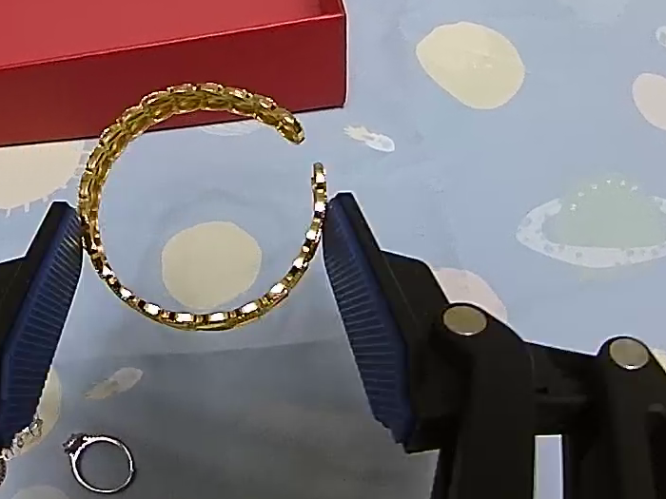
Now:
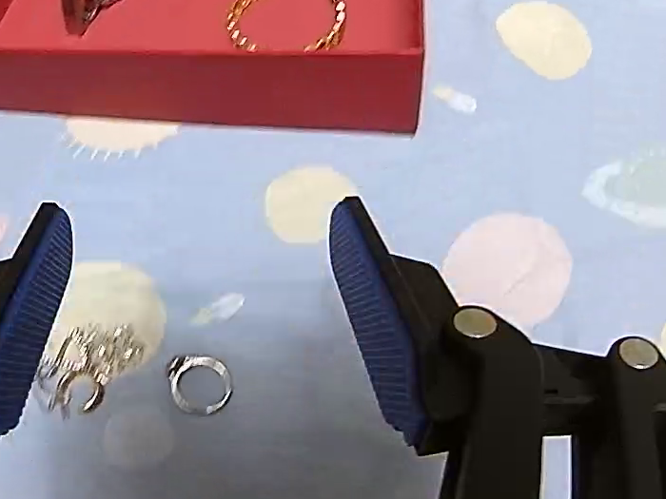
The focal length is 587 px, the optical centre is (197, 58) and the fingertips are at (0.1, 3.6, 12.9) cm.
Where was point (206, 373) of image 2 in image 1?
[107, 451]
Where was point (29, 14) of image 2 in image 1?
out of view
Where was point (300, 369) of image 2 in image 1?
[206, 445]
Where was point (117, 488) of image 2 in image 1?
out of view
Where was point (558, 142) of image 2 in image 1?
[488, 181]
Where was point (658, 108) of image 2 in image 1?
[600, 134]
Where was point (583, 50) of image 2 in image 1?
[515, 74]
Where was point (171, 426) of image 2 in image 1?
out of view
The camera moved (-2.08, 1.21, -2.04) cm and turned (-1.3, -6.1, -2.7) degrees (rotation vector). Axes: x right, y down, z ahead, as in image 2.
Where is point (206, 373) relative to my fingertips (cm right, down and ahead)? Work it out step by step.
Match in image 1: (107, 451)
Lens distortion: too large to triangulate
Estimated depth ≈ 18.0 cm
Right of the camera ≈ 0.3 cm
Down from the camera ≈ 10.8 cm
From the fingertips = (right, down, depth) − fingertips = (0.3, 10.8, 18.0) − (0.1, 3.6, 12.9) = (0.2, 7.2, 5.1) cm
Between the fingers? no
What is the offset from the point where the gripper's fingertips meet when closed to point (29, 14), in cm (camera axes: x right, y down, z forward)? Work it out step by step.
Match in image 1: out of view, so can't triangulate
Estimated depth ≈ 33.9 cm
Right of the camera ≈ -10.0 cm
Down from the camera ≈ -2.6 cm
From the fingertips = (right, down, depth) − fingertips = (-10.0, -2.6, 33.9) − (0.1, 3.6, 12.9) = (-10.1, -6.2, 21.0) cm
Between the fingers? no
